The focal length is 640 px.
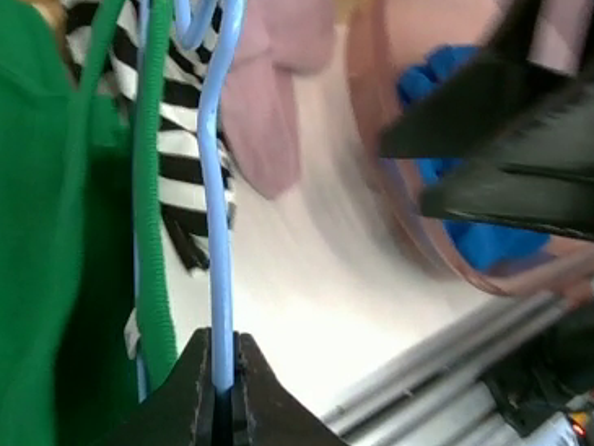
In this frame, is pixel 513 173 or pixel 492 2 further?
pixel 492 2

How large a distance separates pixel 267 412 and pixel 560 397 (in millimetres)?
577

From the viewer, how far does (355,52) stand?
1.690ft

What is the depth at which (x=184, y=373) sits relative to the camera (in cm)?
10.7

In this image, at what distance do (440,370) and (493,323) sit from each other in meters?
0.088

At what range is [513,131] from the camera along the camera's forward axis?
25.9 cm

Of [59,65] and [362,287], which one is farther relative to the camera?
[362,287]

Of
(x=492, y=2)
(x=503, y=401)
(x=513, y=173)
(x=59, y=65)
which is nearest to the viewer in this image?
(x=513, y=173)

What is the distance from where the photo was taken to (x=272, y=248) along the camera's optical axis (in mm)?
512

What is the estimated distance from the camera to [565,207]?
26.8cm

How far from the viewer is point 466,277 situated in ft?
1.615

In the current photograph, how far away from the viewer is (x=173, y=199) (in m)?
0.461

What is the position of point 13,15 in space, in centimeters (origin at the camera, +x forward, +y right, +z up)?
(40.4, -18.5, 13.5)

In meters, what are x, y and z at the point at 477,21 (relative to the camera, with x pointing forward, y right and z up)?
(0.738, 0.199, 0.222)

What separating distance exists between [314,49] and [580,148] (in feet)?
1.200

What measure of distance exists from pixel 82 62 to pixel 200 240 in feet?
0.486

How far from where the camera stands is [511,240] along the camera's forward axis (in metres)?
0.572

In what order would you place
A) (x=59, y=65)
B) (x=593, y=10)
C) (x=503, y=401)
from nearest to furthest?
(x=593, y=10), (x=59, y=65), (x=503, y=401)

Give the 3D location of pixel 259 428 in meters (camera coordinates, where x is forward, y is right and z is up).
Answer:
(0.085, -0.005, -0.028)

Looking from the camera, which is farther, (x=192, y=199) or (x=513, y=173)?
(x=192, y=199)

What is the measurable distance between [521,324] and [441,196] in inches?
16.11

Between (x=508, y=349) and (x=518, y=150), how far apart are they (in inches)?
15.39

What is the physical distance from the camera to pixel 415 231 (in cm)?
50.5
